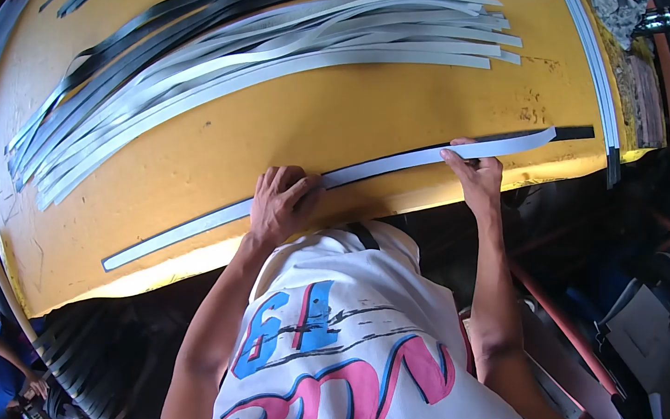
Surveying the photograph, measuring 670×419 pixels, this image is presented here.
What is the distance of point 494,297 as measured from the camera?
362mm

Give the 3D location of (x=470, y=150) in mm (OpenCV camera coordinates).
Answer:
(206, -97, 398)

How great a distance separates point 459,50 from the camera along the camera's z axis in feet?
1.393

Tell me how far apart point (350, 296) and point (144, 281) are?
49.8 centimetres

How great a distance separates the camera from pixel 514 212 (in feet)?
4.243

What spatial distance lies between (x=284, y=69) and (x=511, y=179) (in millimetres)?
490

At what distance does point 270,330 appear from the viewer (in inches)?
11.02

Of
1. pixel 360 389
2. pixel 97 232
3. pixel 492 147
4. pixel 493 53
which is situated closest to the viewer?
pixel 360 389

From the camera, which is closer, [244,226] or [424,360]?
[424,360]

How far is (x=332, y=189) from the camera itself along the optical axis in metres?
0.476

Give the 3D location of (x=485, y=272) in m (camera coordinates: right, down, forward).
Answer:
(0.231, 0.091, 0.386)

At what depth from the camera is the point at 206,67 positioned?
1.349ft

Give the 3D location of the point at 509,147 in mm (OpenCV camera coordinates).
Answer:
(259, -104, 366)

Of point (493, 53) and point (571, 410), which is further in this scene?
point (571, 410)

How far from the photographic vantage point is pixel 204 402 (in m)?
0.242

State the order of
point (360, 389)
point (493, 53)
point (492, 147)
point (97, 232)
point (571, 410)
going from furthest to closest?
point (571, 410), point (97, 232), point (493, 53), point (492, 147), point (360, 389)

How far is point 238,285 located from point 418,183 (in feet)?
1.112

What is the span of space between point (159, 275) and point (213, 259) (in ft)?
0.452

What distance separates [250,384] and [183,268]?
37.5 cm

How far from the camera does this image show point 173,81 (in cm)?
40.9

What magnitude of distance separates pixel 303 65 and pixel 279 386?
0.452m

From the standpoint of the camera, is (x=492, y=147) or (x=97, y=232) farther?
(x=97, y=232)

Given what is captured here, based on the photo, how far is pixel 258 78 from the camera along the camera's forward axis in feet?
1.422
